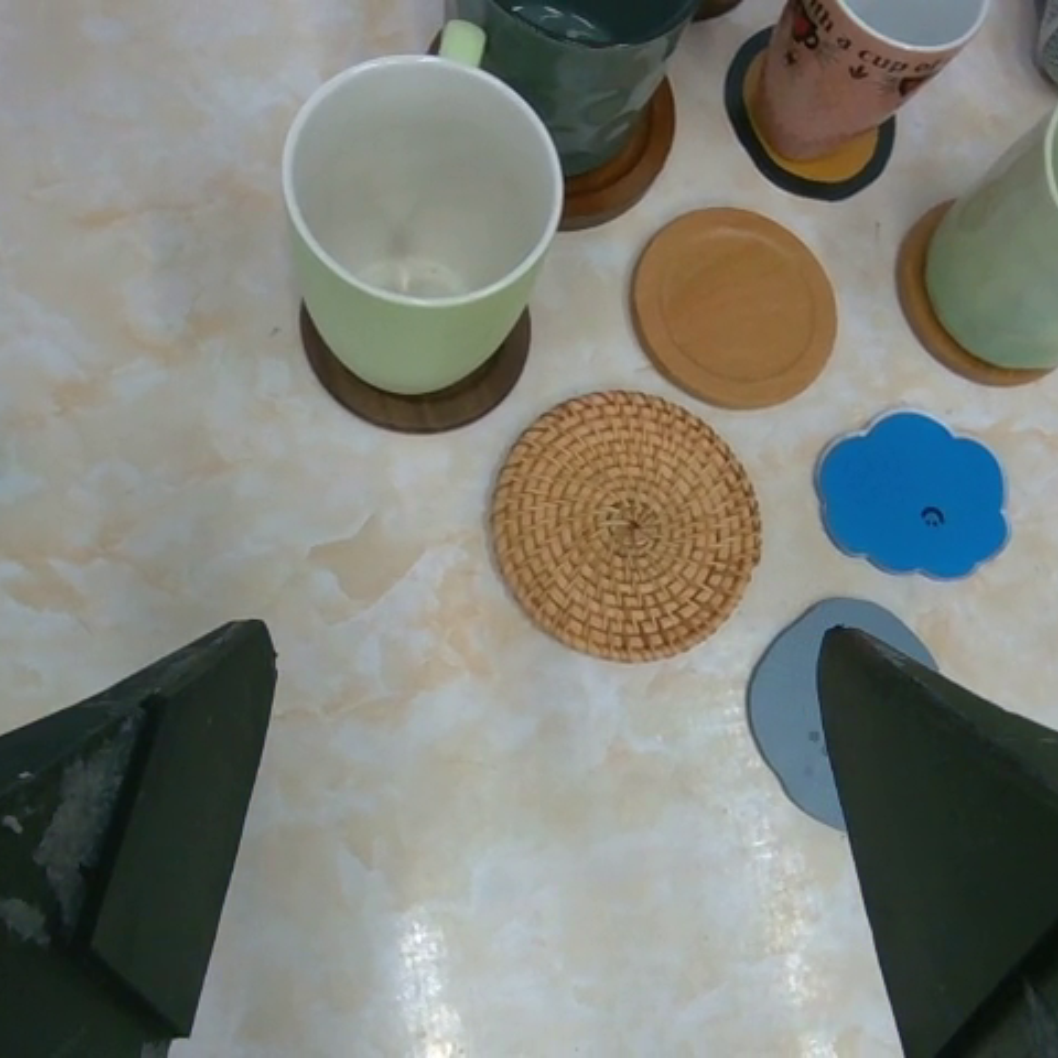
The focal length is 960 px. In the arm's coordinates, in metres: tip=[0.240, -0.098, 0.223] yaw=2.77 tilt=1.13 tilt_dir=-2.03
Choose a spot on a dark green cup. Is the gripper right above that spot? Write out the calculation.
Dark green cup: pixel (578, 54)
Spot straight below the gripper: (440, 726)
Offset right in the image ~ 0.032 m
Offset up in the image ~ 0.212 m
Image right, in the arm's axes = (cos(yaw), sin(yaw)) = (cos(2.77), sin(2.77)) = (-0.932, 0.363)
Image up, in the arm's axes = (-sin(yaw), cos(yaw)) = (-0.363, -0.932)
Move = offset right * image right + offset up * image up = 0.032 * (-0.932, 0.363) + 0.212 * (-0.363, -0.932) = (-0.107, -0.186) m
Target = tip + move = (0.240, -0.098) + (-0.107, -0.186) = (0.133, -0.284) m
Length of the move = sqrt((-0.107)**2 + (-0.186)**2) = 0.215 m
Lined up (within 0.02 m)? 0.215 >= 0.02, so no
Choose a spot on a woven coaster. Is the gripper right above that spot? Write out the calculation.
Woven coaster: pixel (622, 505)
Spot straight below the gripper: (440, 726)
Offset right in the image ~ 0.068 m
Offset up in the image ~ 0.084 m
Image right, in the arm's axes = (cos(yaw), sin(yaw)) = (cos(2.77), sin(2.77)) = (-0.932, 0.363)
Image up, in the arm's axes = (-sin(yaw), cos(yaw)) = (-0.363, -0.932)
Move = offset right * image right + offset up * image up = 0.068 * (-0.932, 0.363) + 0.084 * (-0.363, -0.932) = (-0.094, -0.054) m
Target = tip + move = (0.240, -0.098) + (-0.094, -0.054) = (0.146, -0.152) m
Length of the move = sqrt((-0.094)**2 + (-0.054)**2) = 0.108 m
Lined up (within 0.02 m)? 0.108 >= 0.02, so no
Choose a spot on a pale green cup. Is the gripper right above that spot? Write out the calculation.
Pale green cup: pixel (422, 166)
Spot straight below the gripper: (440, 726)
Offset right in the image ~ -0.016 m
Offset up in the image ~ 0.181 m
Image right, in the arm's axes = (cos(yaw), sin(yaw)) = (cos(2.77), sin(2.77)) = (-0.932, 0.363)
Image up, in the arm's axes = (-sin(yaw), cos(yaw)) = (-0.363, -0.932)
Move = offset right * image right + offset up * image up = -0.016 * (-0.932, 0.363) + 0.181 * (-0.363, -0.932) = (-0.051, -0.175) m
Target = tip + move = (0.240, -0.098) + (-0.051, -0.175) = (0.189, -0.273) m
Length of the move = sqrt((-0.051)**2 + (-0.175)**2) = 0.182 m
Lined up (within 0.02 m)? 0.182 >= 0.02, so no
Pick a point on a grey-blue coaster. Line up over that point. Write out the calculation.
Grey-blue coaster: pixel (785, 704)
Spot straight below the gripper: (440, 726)
Offset right in the image ~ 0.134 m
Offset up in the image ~ 0.009 m
Image right, in the arm's axes = (cos(yaw), sin(yaw)) = (cos(2.77), sin(2.77)) = (-0.932, 0.363)
Image up, in the arm's axes = (-sin(yaw), cos(yaw)) = (-0.363, -0.932)
Move = offset right * image right + offset up * image up = 0.134 * (-0.932, 0.363) + 0.009 * (-0.363, -0.932) = (-0.128, 0.040) m
Target = tip + move = (0.240, -0.098) + (-0.128, 0.040) = (0.112, -0.058) m
Length of the move = sqrt((-0.128)**2 + 0.040**2) = 0.134 m
Lined up before moving (within 0.02 m)? 0.134 >= 0.02, so no
